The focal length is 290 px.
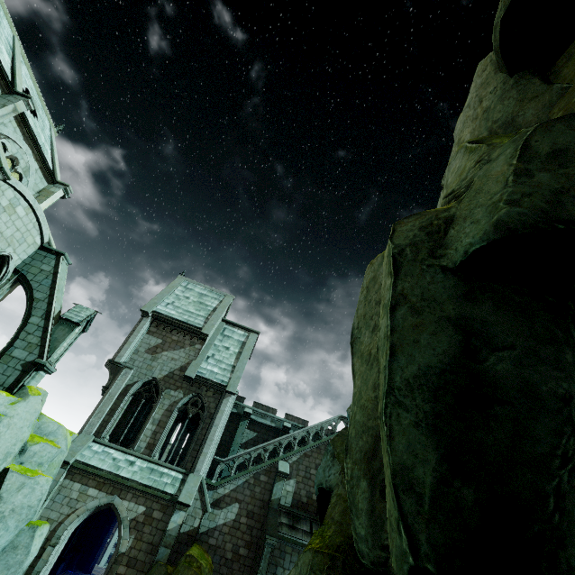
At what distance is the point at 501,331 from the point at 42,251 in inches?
872

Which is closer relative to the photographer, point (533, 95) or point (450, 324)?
point (450, 324)

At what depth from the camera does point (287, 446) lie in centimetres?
2237

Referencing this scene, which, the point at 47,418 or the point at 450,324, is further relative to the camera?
the point at 47,418

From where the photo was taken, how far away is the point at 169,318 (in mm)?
22274

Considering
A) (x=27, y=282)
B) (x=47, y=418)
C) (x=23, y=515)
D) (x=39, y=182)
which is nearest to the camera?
(x=23, y=515)

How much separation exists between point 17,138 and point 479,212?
79.3ft

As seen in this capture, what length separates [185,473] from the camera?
1715 centimetres

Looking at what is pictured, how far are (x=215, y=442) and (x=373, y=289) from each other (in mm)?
17068

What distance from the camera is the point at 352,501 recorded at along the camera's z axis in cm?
406

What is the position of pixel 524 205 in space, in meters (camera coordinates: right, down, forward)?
(2.55, -0.88, 3.12)

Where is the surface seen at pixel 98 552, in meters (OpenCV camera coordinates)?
(-14.19, 19.87, 21.64)

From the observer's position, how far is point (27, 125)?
1732 centimetres

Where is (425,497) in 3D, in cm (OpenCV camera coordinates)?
(121, 184, 253)

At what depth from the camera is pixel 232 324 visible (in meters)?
25.8

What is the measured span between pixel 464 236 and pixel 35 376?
18115 mm

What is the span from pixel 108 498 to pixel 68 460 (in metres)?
2.95

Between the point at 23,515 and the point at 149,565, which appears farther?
the point at 149,565

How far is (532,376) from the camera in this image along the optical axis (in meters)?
2.70

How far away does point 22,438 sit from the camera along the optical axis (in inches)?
500

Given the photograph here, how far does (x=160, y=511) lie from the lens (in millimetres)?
15567

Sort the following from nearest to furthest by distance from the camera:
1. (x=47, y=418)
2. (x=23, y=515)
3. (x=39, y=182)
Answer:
(x=23, y=515) < (x=47, y=418) < (x=39, y=182)

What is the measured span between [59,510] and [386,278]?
2020cm
